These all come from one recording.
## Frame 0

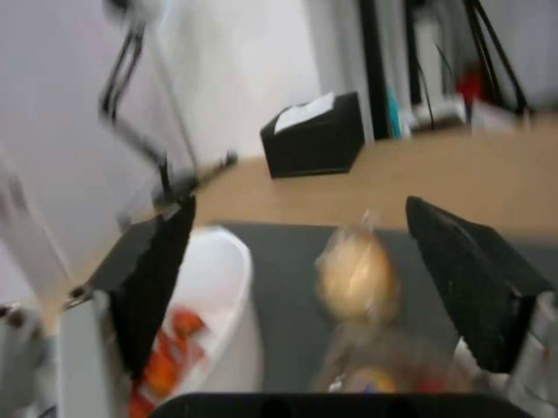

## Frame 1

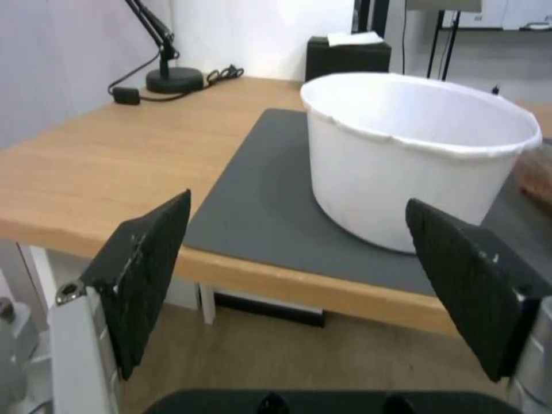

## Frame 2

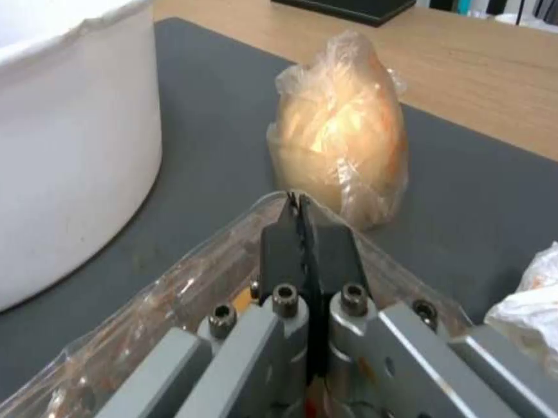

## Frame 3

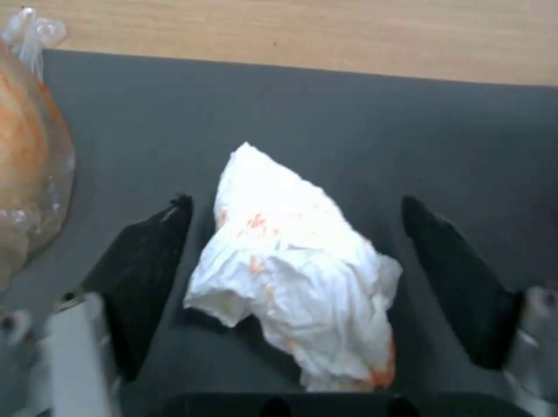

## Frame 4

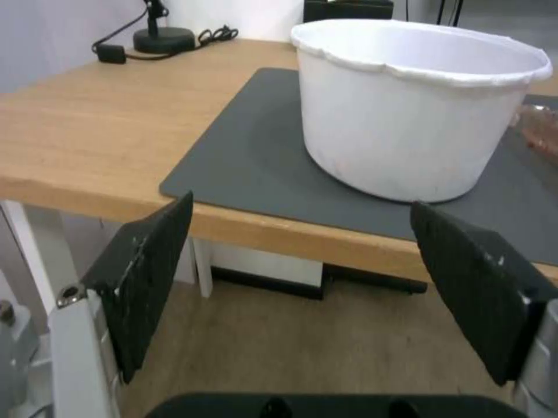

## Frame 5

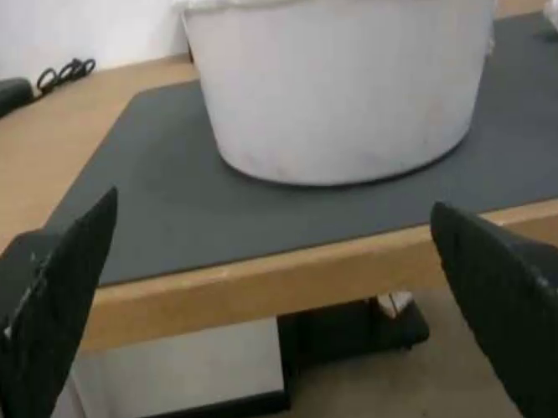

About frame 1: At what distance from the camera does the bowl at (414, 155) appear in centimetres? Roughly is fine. That's 23 centimetres.
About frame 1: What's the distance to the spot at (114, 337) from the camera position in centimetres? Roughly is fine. 8 centimetres.
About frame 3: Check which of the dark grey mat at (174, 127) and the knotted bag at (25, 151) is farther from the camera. That would be the dark grey mat.
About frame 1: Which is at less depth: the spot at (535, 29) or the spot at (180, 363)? I'd say the spot at (180, 363).
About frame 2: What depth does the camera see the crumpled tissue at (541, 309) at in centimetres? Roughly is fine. The crumpled tissue at (541, 309) sits about 12 centimetres away.
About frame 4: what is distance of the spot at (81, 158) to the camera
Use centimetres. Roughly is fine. It's about 32 centimetres away.
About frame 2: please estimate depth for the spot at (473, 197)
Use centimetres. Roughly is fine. I'd say 21 centimetres.
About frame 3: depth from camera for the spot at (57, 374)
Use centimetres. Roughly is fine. Around 6 centimetres.
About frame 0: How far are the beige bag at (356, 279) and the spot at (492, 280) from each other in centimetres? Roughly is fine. About 22 centimetres.
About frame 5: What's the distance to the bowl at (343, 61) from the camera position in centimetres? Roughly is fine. The camera is 22 centimetres from the bowl at (343, 61).
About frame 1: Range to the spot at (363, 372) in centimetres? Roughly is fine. Approximately 105 centimetres.
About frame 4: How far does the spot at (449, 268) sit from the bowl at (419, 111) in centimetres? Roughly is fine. Straight line: 14 centimetres.
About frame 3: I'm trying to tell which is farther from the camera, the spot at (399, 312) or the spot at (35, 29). The spot at (35, 29) is deeper.
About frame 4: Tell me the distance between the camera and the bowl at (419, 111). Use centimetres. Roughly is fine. Close to 22 centimetres.
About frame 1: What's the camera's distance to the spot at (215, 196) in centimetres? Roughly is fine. That's 35 centimetres.
